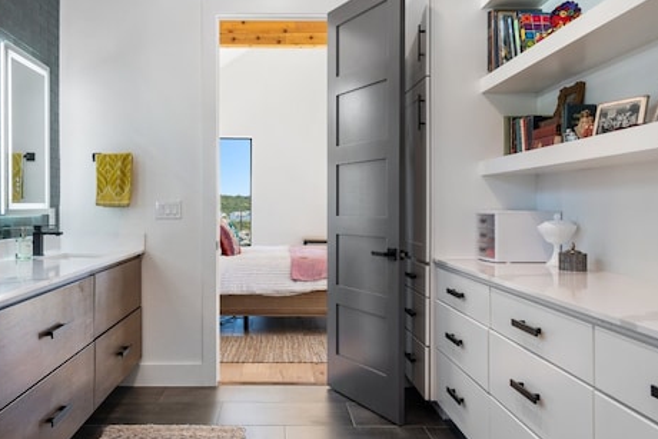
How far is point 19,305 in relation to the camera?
4.47 ft

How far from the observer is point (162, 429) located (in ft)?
7.26

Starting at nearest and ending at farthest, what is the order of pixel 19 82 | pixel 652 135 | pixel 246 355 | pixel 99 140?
pixel 652 135 → pixel 19 82 → pixel 99 140 → pixel 246 355

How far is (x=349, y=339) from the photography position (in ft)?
8.82

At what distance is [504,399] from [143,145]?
7.83 feet

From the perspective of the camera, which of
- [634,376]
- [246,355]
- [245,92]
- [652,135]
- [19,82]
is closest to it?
[634,376]

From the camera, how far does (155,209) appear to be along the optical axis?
9.06 feet

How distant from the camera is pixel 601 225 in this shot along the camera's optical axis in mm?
2079

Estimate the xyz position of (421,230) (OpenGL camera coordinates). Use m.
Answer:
(0.50, -0.06, -2.57)

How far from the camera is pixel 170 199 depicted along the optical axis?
2.77 metres

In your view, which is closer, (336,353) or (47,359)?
(47,359)

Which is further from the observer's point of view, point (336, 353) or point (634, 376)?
point (336, 353)

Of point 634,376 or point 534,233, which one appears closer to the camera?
point 634,376

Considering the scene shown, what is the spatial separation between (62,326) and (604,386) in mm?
1821

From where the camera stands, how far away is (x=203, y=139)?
9.07 feet

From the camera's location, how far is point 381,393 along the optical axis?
2.47m

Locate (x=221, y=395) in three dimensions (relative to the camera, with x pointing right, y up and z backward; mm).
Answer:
(-666, -1066, -2691)

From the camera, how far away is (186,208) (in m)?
2.78

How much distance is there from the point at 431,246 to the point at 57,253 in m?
2.20

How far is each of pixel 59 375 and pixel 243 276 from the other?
231 cm

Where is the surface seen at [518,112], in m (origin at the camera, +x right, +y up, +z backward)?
(1.01, 0.59, -2.51)

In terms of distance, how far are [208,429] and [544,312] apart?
1.67 m

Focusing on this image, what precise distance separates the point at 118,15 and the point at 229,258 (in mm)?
2221
